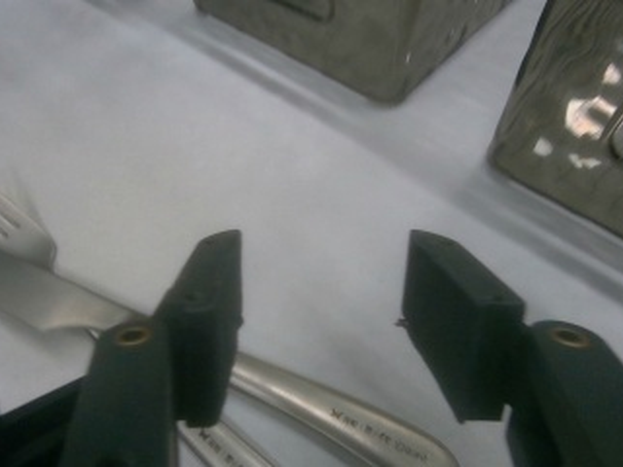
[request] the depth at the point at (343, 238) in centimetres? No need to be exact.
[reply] About 17 centimetres
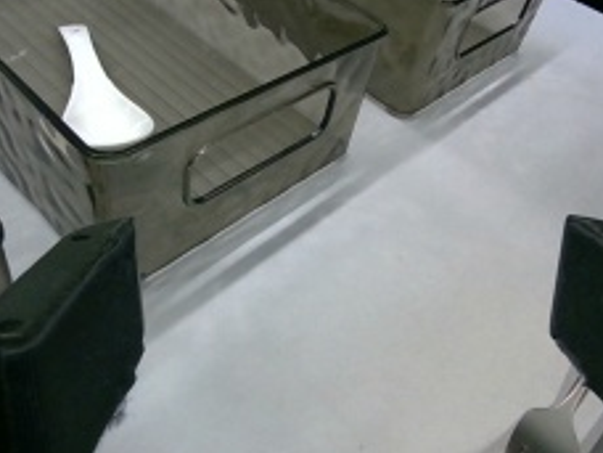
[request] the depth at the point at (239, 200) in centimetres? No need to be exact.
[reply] About 25 centimetres
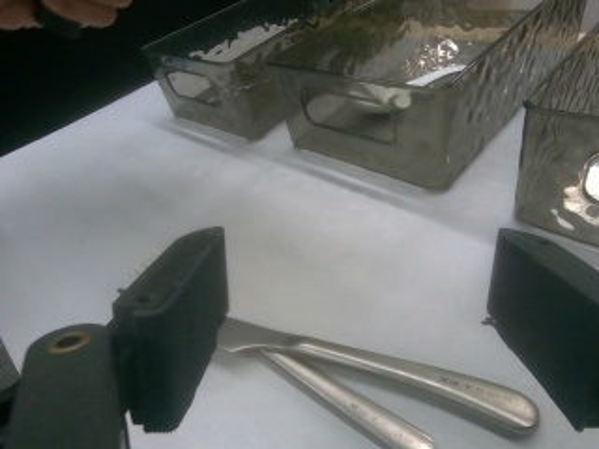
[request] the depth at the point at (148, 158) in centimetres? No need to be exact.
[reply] About 41 centimetres
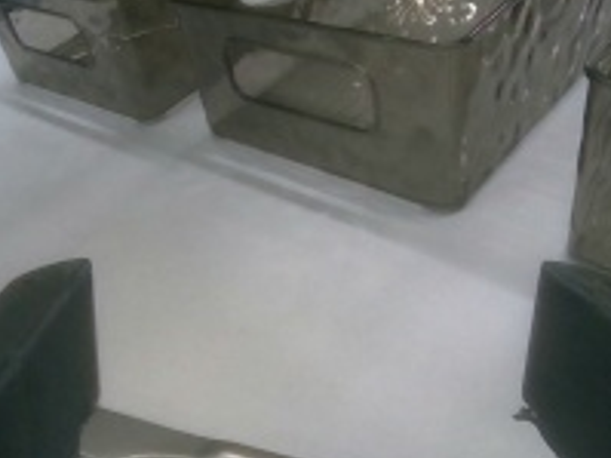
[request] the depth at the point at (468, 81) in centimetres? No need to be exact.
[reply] About 25 centimetres
